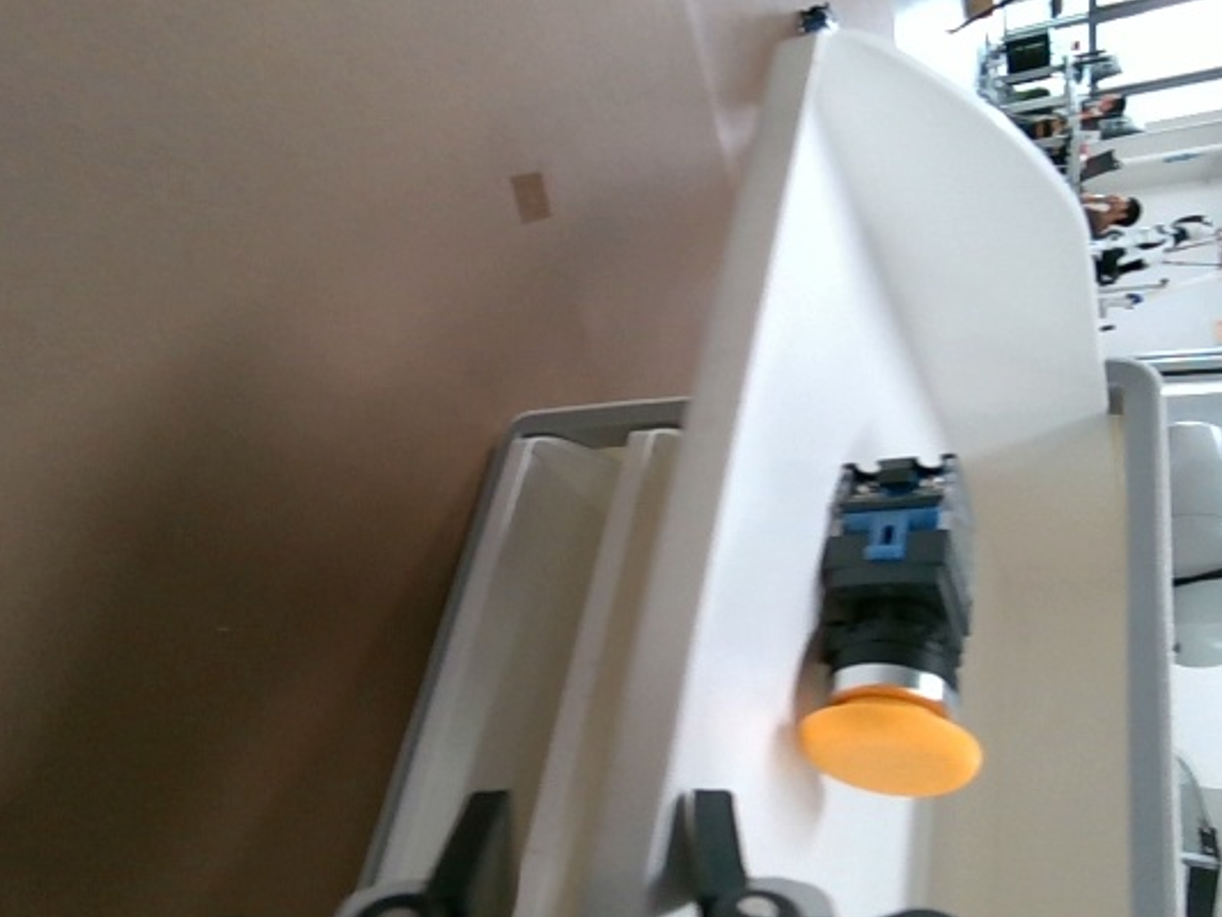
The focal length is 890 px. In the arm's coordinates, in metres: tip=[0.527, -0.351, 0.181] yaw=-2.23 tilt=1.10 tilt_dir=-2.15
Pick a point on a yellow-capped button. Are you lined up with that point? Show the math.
Yellow-capped button: pixel (886, 741)
Spot straight below the gripper: (32, 731)
Error right in the picture ≈ 0.061 m
Error up in the picture ≈ 0.007 m
Picture right, in the arm's axes = (cos(yaw), sin(yaw)) = (cos(-2.23), sin(-2.23)) = (-0.612, -0.790)
Picture up, in the arm's axes = (-sin(yaw), cos(yaw)) = (0.790, -0.612)
Move = error right × picture right + error up × picture up = 0.061 × (-0.612, -0.790) + 0.007 × (0.790, -0.612) = (-0.032, -0.052) m
New position = tip + move = (0.527, -0.351) + (-0.032, -0.052) = (0.495, -0.403) m
Length of the move = √((-0.032)² + (-0.052)²) = 0.061 m
Lined up (within 0.02 m)? 0.061 ≥ 0.02, so no
